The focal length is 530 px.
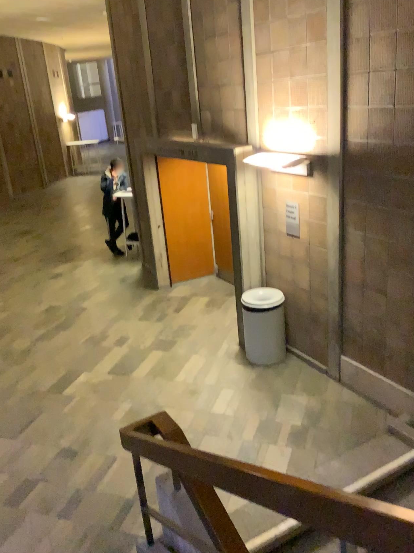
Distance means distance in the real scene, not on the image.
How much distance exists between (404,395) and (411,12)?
116 inches

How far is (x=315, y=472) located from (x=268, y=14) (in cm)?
392

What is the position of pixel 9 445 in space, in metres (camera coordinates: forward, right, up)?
(4.70, -1.78, -1.51)

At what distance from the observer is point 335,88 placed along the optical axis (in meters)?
4.29

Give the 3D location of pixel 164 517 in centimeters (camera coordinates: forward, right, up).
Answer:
(325, -26, -149)

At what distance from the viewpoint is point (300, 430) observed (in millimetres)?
4592

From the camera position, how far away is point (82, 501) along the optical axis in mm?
3962

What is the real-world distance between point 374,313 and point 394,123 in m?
1.61

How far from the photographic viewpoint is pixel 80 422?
4905mm

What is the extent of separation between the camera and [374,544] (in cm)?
125

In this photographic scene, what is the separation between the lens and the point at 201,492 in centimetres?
260

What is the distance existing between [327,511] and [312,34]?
13.3 ft

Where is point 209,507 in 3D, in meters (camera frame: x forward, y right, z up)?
(2.60, 0.01, -1.14)

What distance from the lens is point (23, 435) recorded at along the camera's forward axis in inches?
190

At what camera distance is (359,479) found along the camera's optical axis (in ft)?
13.1

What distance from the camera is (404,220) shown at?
13.3 feet
